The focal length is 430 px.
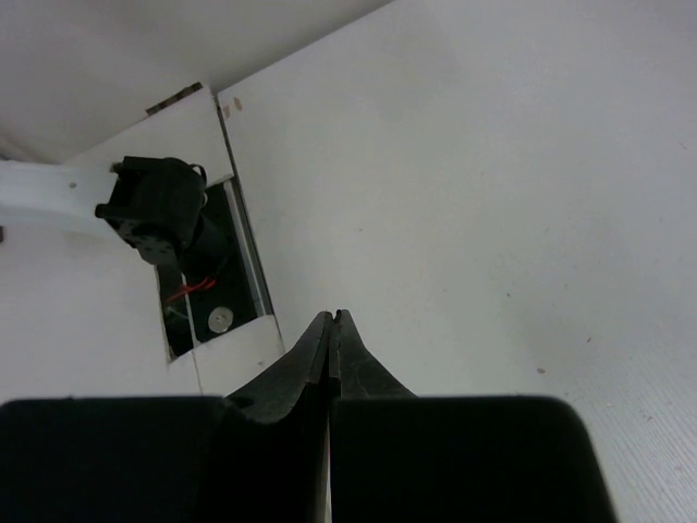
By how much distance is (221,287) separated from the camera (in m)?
0.473

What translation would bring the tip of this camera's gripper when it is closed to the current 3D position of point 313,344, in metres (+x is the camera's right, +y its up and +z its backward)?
(-0.004, -0.001, 0.041)

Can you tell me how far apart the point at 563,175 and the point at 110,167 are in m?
0.427

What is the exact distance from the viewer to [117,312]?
0.508 metres

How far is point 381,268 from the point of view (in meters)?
0.430

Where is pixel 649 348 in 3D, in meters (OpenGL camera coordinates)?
(0.232, -0.065, -0.330)

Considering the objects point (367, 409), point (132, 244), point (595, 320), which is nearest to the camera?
point (367, 409)

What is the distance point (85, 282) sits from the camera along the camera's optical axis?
0.544 meters

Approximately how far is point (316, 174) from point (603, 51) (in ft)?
1.115

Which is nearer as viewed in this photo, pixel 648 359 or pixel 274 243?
pixel 648 359

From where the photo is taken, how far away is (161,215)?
368 millimetres

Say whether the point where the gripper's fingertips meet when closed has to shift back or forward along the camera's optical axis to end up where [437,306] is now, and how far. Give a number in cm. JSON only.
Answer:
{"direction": "forward", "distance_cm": 24.7}

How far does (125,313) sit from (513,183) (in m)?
0.454

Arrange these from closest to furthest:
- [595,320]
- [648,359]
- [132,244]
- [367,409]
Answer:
[367,409]
[648,359]
[595,320]
[132,244]

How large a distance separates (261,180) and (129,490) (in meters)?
0.521

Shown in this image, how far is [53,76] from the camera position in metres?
0.566

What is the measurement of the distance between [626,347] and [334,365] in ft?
1.078

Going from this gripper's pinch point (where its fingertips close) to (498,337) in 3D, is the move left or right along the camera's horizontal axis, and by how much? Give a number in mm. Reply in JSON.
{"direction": "right", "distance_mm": 132}

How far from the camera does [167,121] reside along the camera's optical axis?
629 millimetres

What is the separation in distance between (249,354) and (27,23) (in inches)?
18.96

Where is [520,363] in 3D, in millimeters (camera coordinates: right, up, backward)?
(140, -81, -354)

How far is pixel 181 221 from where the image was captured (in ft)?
1.245

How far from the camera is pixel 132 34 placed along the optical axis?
55.2cm

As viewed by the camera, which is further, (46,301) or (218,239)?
(46,301)

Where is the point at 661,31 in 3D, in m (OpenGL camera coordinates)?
(0.326, 0.245, -0.447)

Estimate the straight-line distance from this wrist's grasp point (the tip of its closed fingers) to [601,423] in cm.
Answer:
27.6

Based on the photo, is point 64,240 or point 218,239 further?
point 64,240
